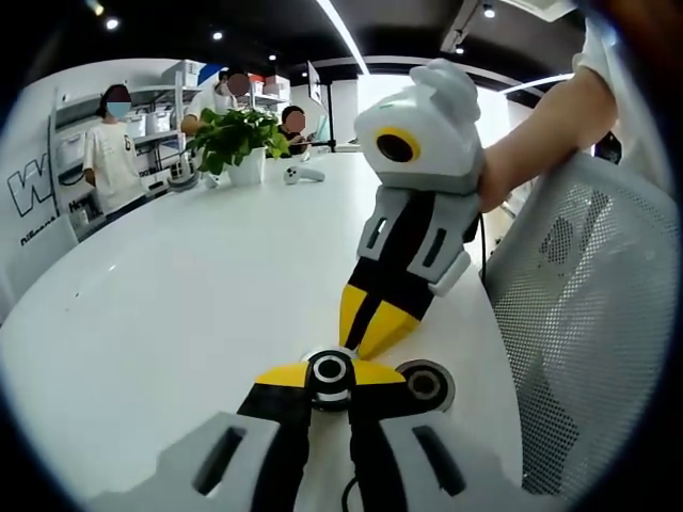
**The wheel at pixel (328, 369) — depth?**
12.4cm

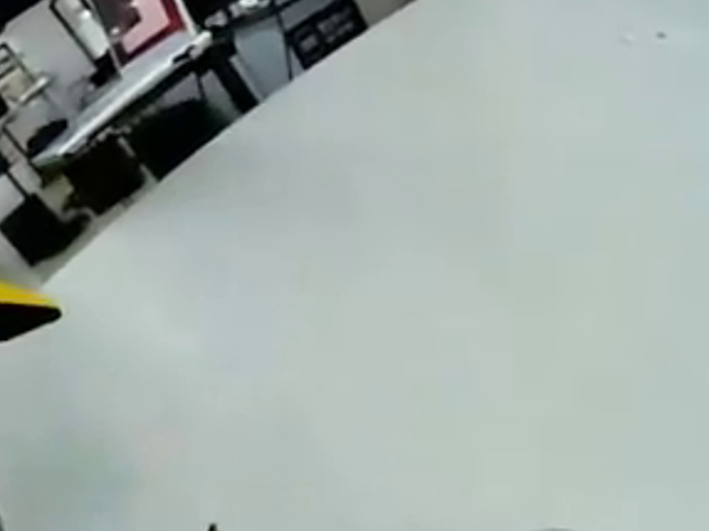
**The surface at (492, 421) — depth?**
17.3cm

